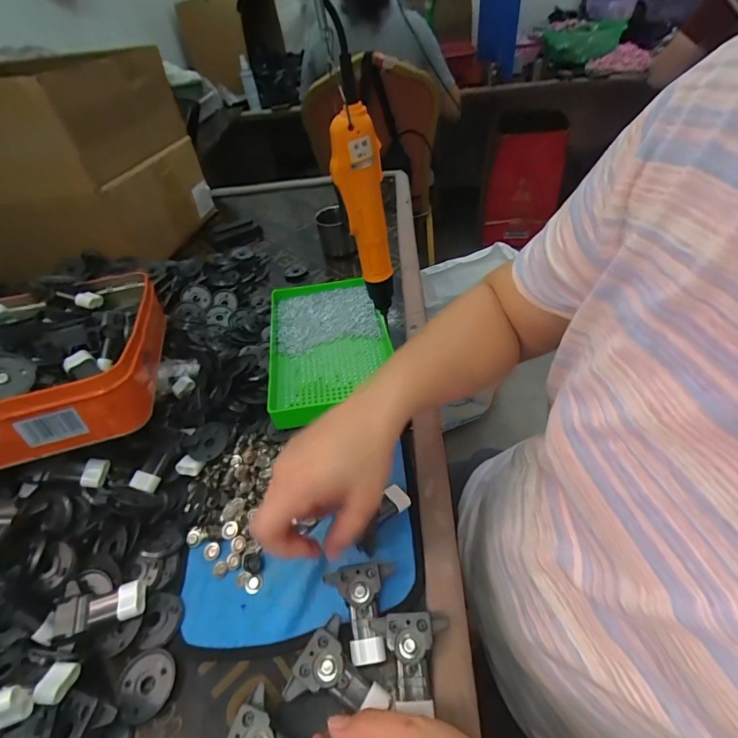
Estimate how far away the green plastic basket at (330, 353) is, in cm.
51.4
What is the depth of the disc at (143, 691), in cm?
29.8
